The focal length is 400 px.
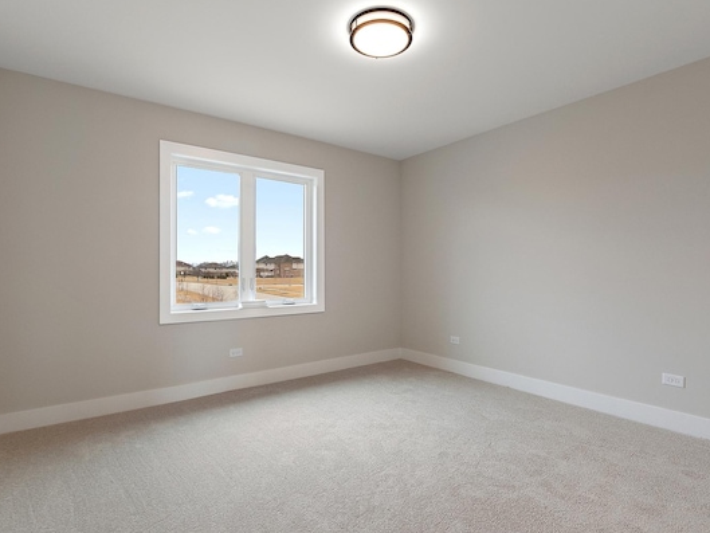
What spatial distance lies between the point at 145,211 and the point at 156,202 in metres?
0.13

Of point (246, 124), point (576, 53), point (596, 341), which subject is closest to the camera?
point (576, 53)

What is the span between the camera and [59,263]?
335 cm

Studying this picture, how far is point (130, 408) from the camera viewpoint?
142 inches

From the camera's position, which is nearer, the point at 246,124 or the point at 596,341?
the point at 596,341

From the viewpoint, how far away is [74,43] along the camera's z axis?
9.28 feet

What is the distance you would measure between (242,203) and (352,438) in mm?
2687

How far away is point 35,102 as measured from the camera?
3.27m

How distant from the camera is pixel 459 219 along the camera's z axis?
4767mm

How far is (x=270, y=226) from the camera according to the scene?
4639 mm

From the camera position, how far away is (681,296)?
2971 mm

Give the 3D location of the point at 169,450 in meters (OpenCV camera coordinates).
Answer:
(-1.25, 1.25, 2.79)

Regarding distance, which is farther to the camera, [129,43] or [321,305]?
[321,305]

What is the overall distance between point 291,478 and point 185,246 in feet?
8.44

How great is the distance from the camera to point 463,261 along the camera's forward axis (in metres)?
4.71

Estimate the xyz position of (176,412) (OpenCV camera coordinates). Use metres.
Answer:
(-1.52, 1.25, 3.51)

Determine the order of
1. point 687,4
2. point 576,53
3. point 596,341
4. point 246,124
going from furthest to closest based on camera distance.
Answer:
point 246,124 > point 596,341 > point 576,53 > point 687,4

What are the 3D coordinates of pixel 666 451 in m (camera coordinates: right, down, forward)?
(2.10, 1.25, 2.63)

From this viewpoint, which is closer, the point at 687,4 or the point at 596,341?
the point at 687,4

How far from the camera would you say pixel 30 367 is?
10.6 feet

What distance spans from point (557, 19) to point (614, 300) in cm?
226

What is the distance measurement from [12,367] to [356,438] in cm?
266

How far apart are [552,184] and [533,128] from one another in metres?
0.63
